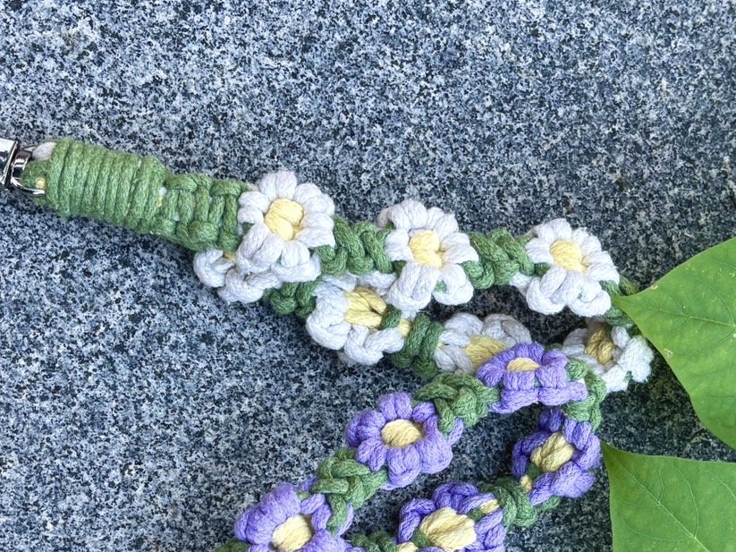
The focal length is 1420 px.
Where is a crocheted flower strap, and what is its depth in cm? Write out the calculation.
Pixel: (350, 259)
Endpoints: (21, 175), (640, 339)
Span in the image = √((640 − 21)² + (339 − 175)²) = 640 px
Physical span ≈ 14.9 cm
Depth = focal length × physical span / span in the image = 1420 × 14.9 / 640 = 33.1 cm
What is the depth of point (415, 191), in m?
0.35
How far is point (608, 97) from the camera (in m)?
0.35
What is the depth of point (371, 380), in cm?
34.8
